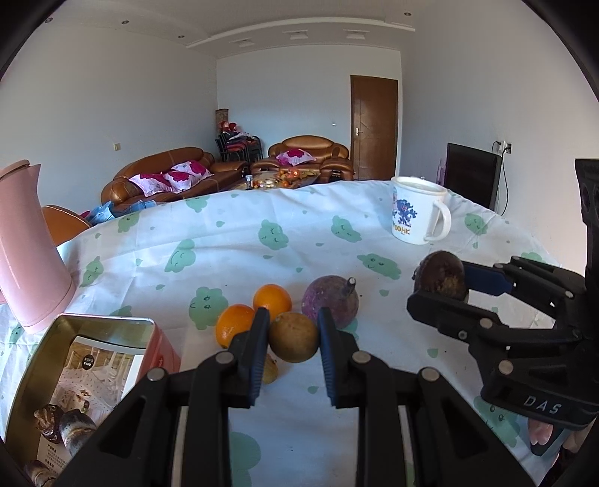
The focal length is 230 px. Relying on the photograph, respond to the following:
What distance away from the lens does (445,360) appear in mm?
156

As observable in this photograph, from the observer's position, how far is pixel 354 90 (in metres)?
3.237

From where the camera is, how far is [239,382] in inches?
2.76

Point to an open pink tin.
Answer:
(40, 374)

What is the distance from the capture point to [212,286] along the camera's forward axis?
0.260 metres

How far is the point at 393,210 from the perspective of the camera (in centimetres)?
35.8

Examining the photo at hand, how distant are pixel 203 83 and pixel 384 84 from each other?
3326 mm

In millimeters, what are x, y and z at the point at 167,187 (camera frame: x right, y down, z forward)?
(-1319, -719, 2071)

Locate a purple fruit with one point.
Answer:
(330, 305)

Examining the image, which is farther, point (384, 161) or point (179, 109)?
point (384, 161)

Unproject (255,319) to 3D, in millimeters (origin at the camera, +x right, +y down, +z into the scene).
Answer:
(-18, 30, 105)

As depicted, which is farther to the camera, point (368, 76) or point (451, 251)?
point (368, 76)

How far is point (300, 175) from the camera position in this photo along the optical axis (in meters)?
2.049

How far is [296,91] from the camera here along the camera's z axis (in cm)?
340.8

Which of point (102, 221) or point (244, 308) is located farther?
point (102, 221)

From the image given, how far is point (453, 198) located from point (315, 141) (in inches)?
140.47

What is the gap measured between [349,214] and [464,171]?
1.593 meters

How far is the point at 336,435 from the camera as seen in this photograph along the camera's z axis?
117 millimetres

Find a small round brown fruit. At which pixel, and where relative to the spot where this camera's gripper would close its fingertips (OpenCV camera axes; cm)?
[294, 341], offset (0.1, 0.4, -3.1)

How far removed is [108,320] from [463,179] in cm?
196.8
